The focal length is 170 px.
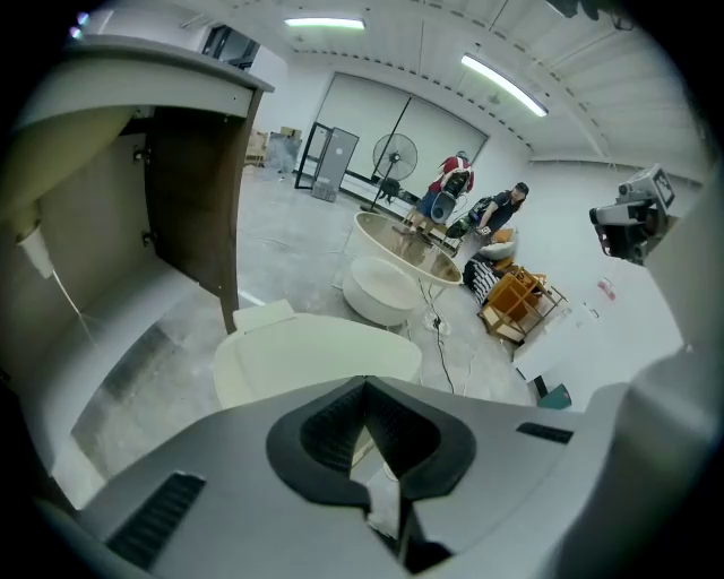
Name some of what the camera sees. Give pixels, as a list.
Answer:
- desk (170, 148)

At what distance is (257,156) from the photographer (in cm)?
290.4

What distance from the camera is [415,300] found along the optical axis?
3.042 ft

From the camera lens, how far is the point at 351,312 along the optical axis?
93.4cm

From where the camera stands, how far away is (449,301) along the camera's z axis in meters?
1.591

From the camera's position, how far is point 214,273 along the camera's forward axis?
1.283 feet

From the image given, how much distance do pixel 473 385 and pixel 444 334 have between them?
1.293ft

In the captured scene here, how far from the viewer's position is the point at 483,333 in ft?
4.605

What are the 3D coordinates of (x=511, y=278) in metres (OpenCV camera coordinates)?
(1.494, -0.124, 1.370)

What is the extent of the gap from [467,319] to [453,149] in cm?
352.4

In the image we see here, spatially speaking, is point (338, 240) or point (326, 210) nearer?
point (338, 240)

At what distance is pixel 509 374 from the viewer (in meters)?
1.086

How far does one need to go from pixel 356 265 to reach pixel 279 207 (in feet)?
4.412

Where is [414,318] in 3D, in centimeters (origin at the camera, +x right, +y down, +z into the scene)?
(36.6, 18.8, 113.6)

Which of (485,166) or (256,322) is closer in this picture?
(256,322)

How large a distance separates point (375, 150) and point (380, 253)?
3.048m

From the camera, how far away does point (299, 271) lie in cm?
100.8

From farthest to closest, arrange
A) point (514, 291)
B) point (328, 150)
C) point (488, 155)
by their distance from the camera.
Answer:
point (488, 155) > point (328, 150) > point (514, 291)
